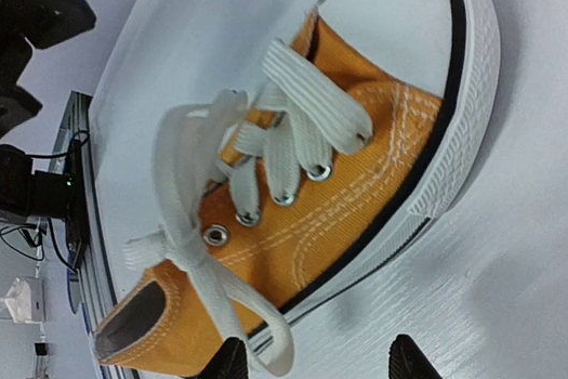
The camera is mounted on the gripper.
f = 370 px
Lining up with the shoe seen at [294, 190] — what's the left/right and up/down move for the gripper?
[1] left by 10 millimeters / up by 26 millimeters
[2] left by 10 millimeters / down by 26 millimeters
1
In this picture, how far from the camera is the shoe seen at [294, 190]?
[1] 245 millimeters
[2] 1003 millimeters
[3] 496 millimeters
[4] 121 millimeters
4
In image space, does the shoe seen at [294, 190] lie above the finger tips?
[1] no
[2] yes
2
